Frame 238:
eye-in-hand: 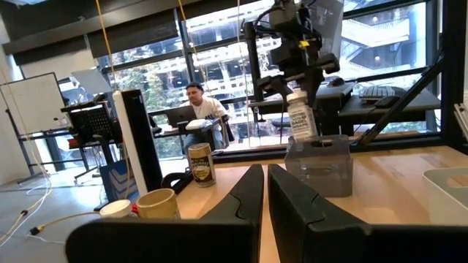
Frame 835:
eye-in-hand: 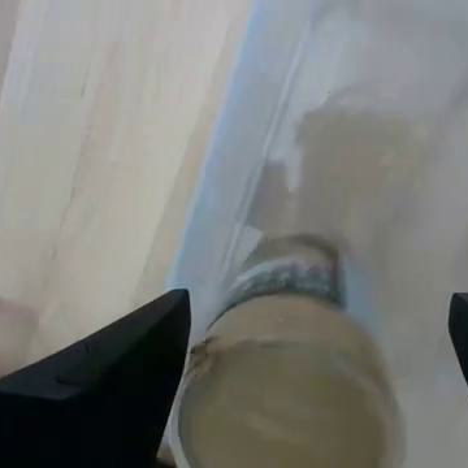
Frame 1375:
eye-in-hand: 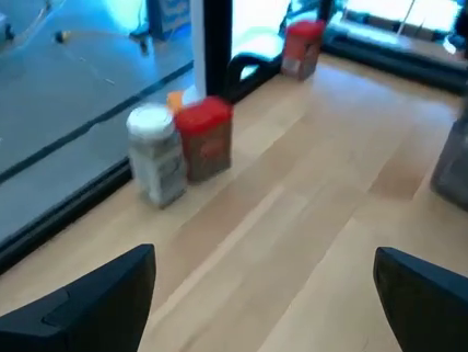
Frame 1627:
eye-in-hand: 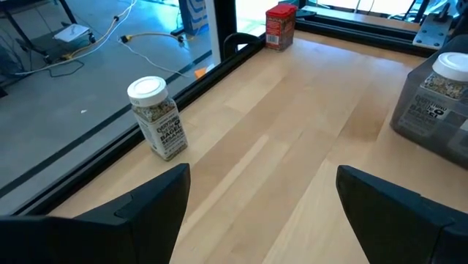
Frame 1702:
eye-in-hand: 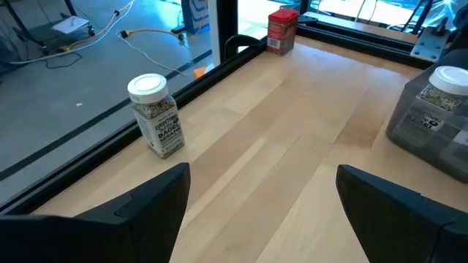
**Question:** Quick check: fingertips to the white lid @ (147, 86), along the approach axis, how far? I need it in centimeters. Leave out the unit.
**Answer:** 17.5

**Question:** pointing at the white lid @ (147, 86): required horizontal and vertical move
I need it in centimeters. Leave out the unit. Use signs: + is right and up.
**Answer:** -11.1, +1.4

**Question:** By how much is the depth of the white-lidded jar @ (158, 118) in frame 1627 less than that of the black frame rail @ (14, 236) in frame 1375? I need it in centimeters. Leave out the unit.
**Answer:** 7.3

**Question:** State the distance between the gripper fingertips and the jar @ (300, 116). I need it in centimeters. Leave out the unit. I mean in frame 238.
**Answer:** 41.9

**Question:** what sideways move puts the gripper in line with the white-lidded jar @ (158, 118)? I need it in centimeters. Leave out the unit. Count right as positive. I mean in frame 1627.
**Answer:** -10.5

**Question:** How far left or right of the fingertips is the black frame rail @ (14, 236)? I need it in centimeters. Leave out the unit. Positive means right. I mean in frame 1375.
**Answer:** -22.4

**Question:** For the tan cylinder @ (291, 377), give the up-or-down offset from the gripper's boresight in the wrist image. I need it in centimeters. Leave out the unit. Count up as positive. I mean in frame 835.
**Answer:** -1.2

